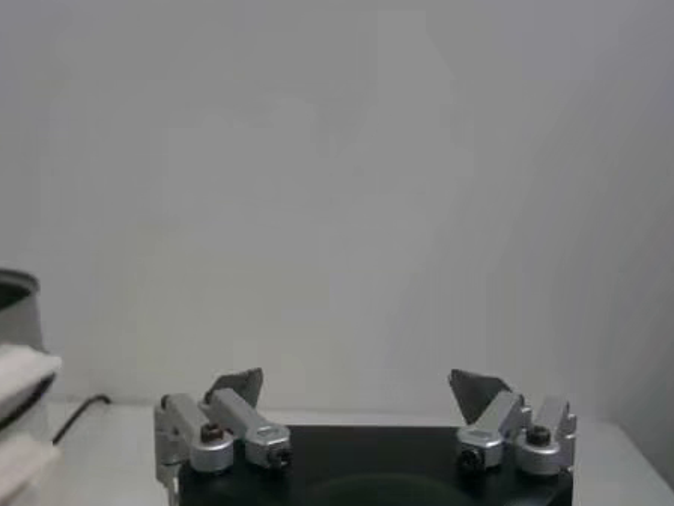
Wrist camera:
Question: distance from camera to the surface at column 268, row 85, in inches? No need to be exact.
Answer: 21 in

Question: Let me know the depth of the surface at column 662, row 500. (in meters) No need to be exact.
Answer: 0.44 m

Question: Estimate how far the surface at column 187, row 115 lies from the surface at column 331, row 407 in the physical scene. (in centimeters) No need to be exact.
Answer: 39 cm

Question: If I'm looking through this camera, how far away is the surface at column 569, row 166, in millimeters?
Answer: 513 mm

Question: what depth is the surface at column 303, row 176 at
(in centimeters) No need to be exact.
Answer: 56 cm

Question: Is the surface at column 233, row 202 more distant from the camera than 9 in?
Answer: Yes

